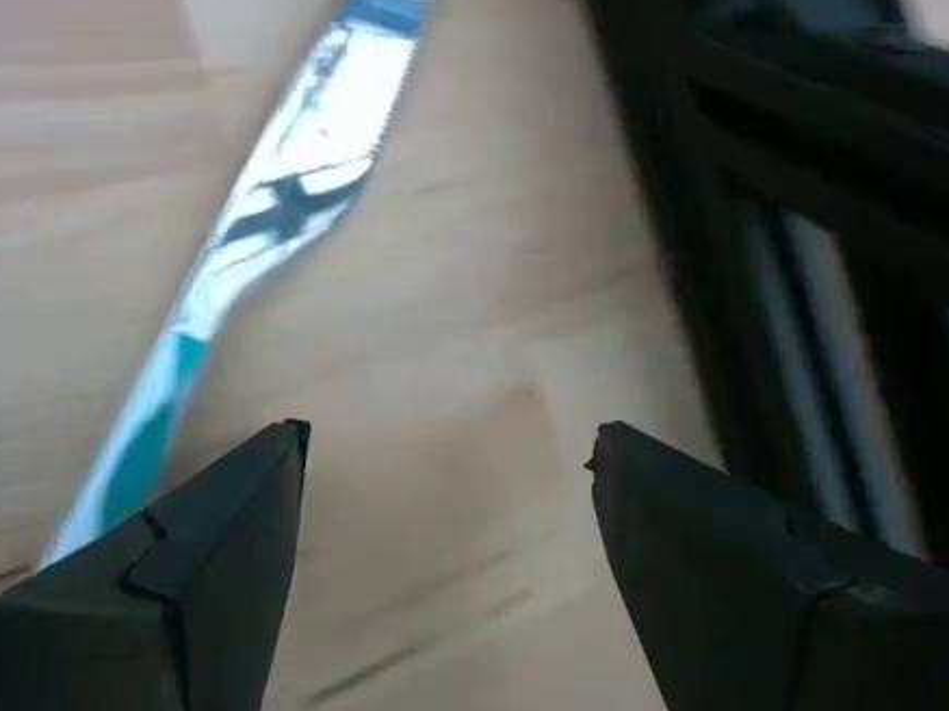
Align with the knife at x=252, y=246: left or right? Left
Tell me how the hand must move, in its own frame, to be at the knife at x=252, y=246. Left: 0.033 m / up: 0.030 m / forward: 0.013 m
